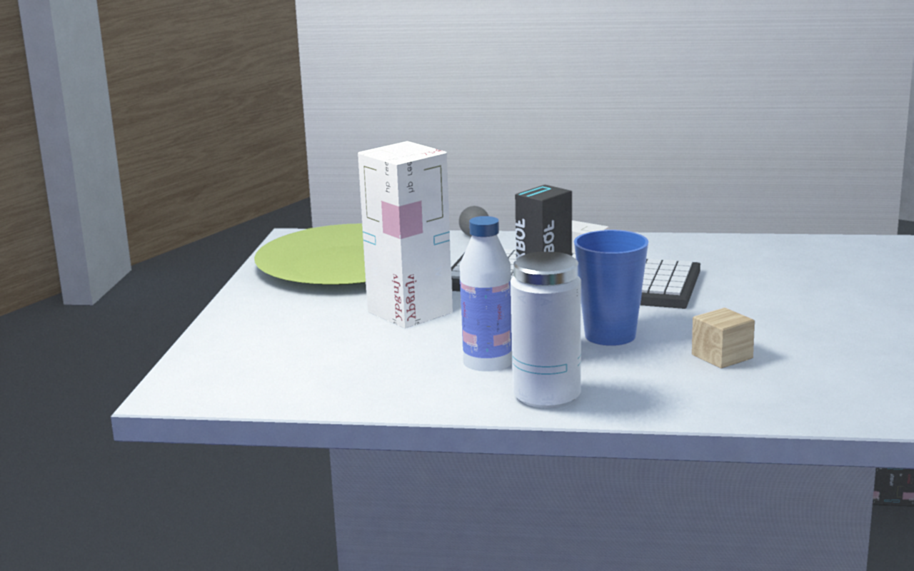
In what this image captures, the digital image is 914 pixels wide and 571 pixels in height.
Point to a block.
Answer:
(722, 337)

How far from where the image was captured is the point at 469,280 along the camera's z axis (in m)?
1.299

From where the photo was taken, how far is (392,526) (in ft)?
7.402

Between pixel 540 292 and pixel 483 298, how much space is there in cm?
11.7

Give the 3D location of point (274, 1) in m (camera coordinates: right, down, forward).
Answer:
(-0.693, -1.077, 4.840)

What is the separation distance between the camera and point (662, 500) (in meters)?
2.166

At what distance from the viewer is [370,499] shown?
2243 mm

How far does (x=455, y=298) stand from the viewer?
1530 millimetres

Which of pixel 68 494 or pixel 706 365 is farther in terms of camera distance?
pixel 68 494

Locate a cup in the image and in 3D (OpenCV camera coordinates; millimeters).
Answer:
(610,284), at (163, -1, 1347)

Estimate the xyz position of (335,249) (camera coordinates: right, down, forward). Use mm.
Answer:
(-163, -48, 1706)

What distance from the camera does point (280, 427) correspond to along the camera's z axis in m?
1.239

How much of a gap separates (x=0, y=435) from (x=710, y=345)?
2427 millimetres

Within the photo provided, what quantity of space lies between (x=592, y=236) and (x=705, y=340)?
0.173 metres

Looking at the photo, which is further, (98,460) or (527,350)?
(98,460)

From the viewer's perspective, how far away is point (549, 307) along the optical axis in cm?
119.9

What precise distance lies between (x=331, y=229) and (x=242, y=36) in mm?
3162

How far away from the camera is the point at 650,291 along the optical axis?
1.487 meters

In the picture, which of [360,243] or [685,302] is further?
[360,243]
